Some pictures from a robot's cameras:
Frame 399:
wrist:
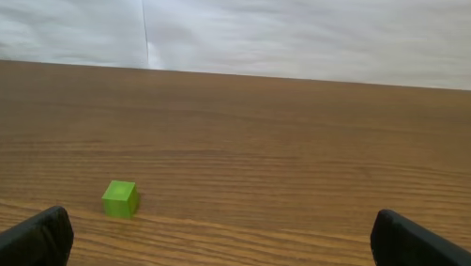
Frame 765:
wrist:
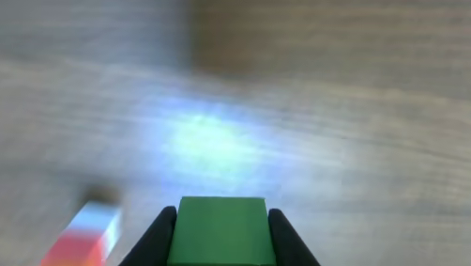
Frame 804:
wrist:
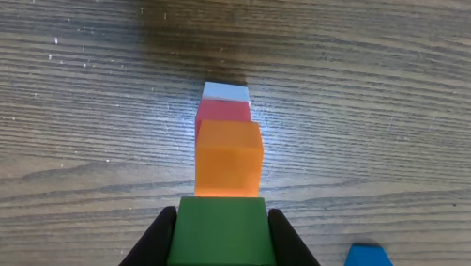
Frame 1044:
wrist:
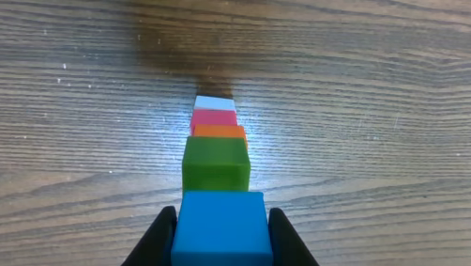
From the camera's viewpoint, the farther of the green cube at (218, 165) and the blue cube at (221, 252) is the green cube.
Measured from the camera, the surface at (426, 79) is 8.5 inches away.
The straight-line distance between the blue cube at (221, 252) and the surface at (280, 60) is 6.1 inches.
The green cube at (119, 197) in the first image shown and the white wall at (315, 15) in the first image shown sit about 18.5 inches from each other.
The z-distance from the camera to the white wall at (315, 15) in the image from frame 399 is 22.5 inches.
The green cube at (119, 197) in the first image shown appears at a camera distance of 11.9 inches.
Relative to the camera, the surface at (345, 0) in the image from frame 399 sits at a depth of 21.8 inches.
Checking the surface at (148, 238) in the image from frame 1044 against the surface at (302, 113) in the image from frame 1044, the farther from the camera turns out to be the surface at (302, 113) in the image from frame 1044.
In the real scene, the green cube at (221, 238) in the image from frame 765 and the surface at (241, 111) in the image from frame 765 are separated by 4.6 inches, point to point.
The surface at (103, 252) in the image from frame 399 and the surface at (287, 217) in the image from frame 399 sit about 7.2 inches from each other.
